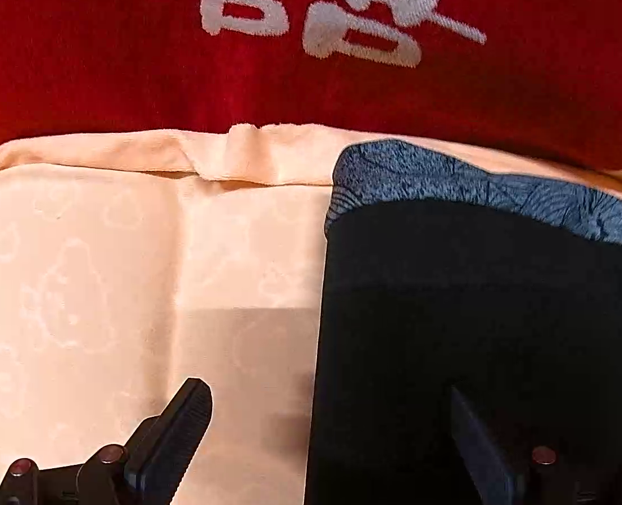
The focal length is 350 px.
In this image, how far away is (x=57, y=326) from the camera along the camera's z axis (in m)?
0.192

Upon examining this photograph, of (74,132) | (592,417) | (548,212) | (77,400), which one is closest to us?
(592,417)

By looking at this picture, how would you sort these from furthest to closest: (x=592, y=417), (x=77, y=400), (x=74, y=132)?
(x=74, y=132) > (x=77, y=400) > (x=592, y=417)

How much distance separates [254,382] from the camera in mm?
199

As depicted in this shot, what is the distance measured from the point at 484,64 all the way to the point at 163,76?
0.201 m

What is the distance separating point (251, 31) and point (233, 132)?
71 millimetres

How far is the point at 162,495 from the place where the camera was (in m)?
0.068

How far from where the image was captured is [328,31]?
0.166 meters

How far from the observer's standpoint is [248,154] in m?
0.226

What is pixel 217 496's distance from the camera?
0.568 ft

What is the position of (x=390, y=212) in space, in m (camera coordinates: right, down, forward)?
(0.034, -0.017, 0.146)

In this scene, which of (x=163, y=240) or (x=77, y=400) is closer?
(x=77, y=400)

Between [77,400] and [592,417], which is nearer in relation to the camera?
[592,417]

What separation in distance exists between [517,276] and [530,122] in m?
0.142

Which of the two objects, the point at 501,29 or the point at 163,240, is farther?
the point at 163,240

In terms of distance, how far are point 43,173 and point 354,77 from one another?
250 mm

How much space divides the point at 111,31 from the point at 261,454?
0.281 meters

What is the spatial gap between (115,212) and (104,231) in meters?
0.016

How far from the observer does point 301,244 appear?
225mm

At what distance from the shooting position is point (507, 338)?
120mm

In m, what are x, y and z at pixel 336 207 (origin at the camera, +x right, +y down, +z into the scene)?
(0.012, -0.021, 0.164)

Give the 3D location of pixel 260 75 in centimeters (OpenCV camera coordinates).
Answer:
(-3.2, -11.2, 20.0)

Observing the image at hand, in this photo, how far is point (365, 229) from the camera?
5.80 inches
